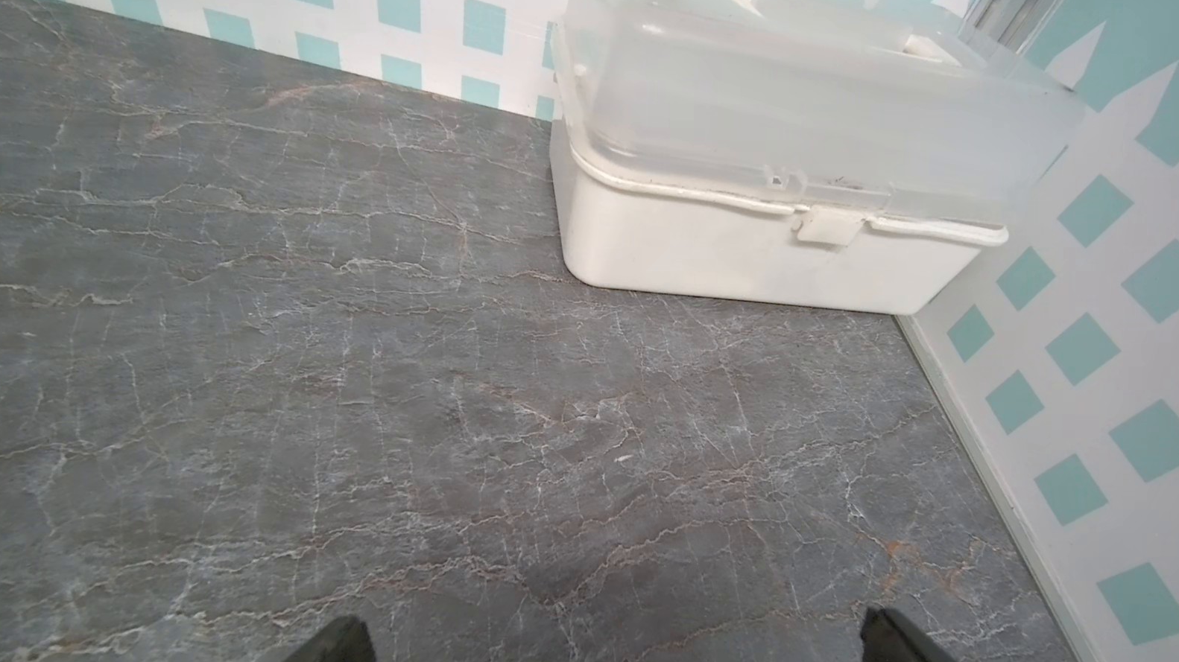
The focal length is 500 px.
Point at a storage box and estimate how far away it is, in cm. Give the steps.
Position in the image: (803, 144)
Edges: (560, 104), (1059, 150)
Apparent size = √((1059 − 560)² + (150 − 104)²) = 501 px
True size ≈ 25.4 cm
Distance = focal length × true size ÷ apparent size = 500 × 25.4 ÷ 501 = 25.3 cm
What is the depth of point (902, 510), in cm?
24.3
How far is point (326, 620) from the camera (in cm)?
15.6
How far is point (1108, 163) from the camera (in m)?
0.289
